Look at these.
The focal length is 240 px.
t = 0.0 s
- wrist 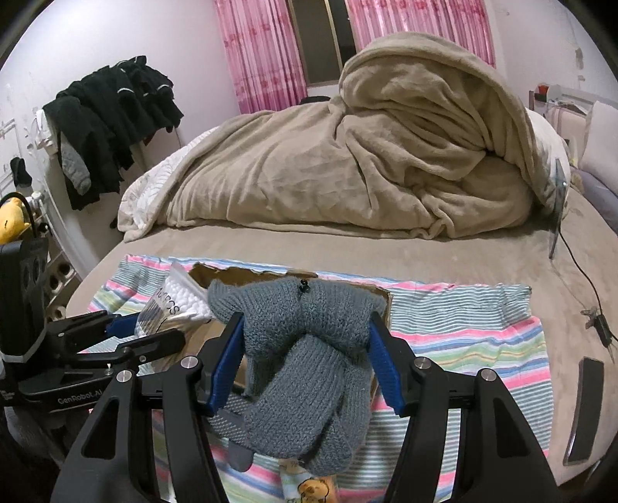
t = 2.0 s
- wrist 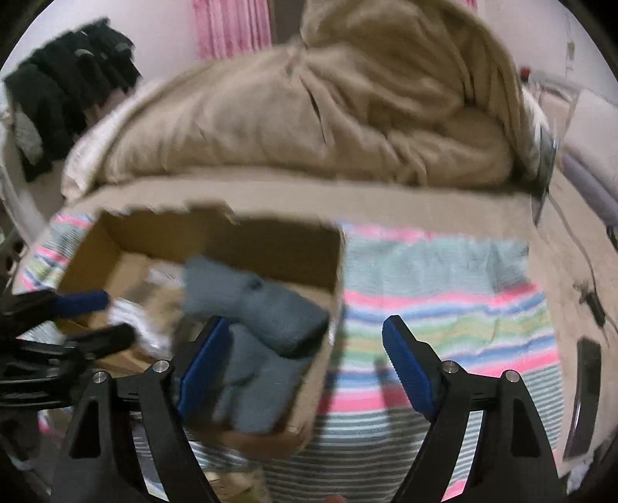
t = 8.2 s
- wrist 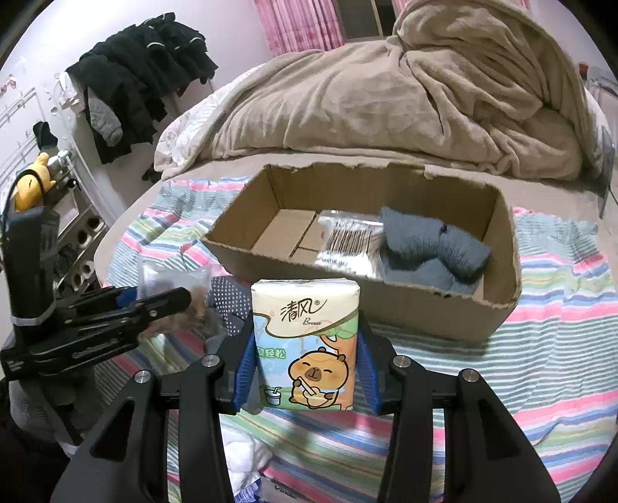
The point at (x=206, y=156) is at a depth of 24.4 inches.
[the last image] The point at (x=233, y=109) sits 21.7 inches from the camera.
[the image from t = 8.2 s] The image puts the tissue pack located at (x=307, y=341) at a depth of 3.7 inches.
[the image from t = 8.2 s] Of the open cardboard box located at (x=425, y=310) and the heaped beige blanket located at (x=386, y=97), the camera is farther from the heaped beige blanket.
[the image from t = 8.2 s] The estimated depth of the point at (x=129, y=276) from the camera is 12.2 inches.
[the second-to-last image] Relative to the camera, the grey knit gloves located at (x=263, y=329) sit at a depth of 5.1 inches.
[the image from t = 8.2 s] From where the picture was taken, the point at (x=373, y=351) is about 3.3 inches away.
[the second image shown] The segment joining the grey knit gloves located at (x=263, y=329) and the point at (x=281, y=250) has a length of 2.3 inches.
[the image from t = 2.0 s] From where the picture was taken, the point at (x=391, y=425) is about 4.3 inches away.
